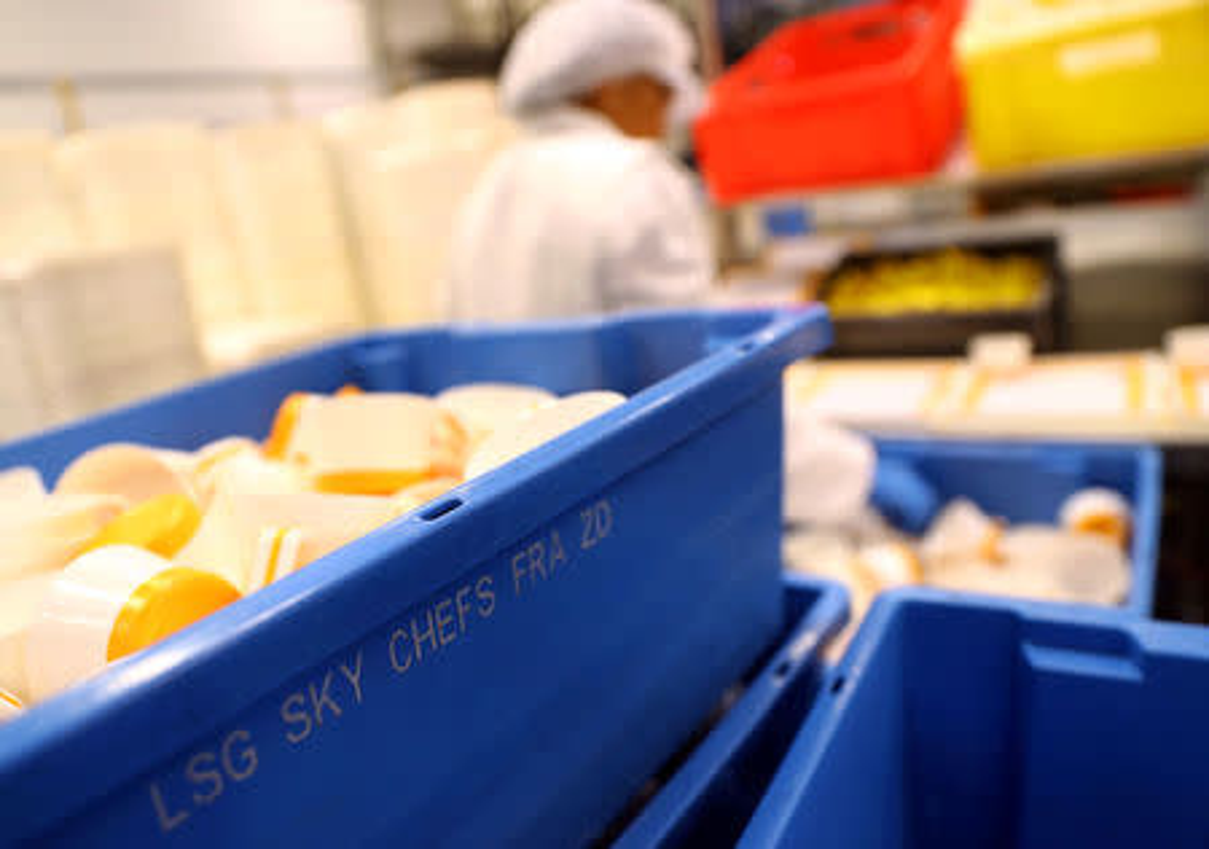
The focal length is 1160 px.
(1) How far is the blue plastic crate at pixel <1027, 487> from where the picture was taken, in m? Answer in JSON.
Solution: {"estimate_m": 1.38}
